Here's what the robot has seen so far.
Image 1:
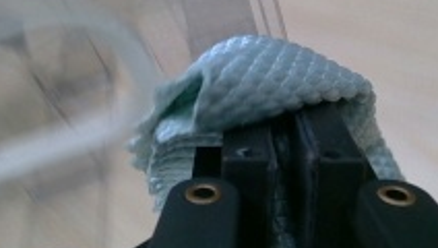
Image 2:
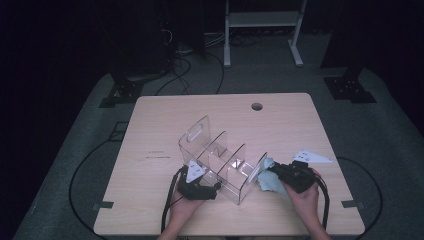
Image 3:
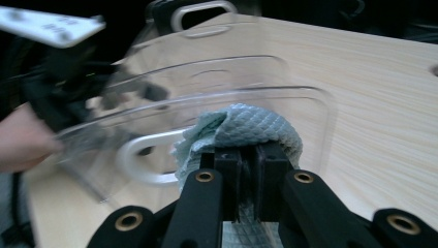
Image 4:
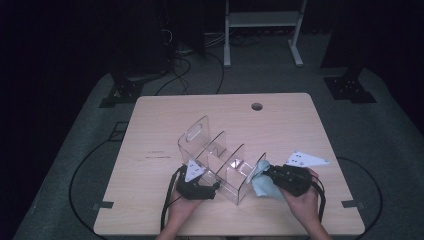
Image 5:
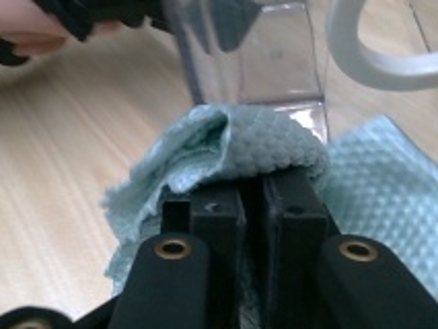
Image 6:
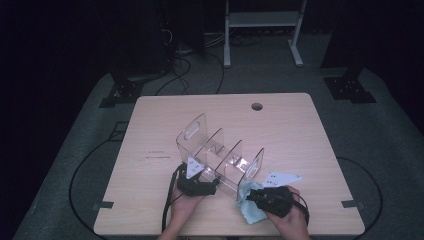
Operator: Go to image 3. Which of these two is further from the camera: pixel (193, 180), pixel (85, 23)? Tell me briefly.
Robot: Probably pixel (85, 23).
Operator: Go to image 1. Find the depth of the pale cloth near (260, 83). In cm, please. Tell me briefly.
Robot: Approximately 9.1 cm.
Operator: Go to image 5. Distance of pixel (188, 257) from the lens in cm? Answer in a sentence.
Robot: Its depth is about 7.0 cm.
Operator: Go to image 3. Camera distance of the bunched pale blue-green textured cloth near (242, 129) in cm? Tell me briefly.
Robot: Close to 8.8 cm.
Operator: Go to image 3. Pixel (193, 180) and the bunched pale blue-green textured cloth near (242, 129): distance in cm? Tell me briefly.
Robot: About 2.9 cm apart.
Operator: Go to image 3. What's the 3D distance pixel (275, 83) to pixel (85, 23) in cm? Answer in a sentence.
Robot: It's about 27.1 cm.
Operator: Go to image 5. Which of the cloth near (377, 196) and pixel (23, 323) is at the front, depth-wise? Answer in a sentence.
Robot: Pixel (23, 323) is nearer the lens.
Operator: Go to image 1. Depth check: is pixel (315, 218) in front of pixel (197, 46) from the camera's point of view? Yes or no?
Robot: Yes
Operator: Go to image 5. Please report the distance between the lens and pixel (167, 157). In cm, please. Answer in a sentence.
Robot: It's roughly 9.6 cm from the lens.
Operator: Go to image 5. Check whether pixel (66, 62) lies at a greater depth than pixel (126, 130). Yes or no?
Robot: Yes
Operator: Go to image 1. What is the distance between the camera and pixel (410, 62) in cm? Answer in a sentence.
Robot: I'd estimate 23.3 cm.
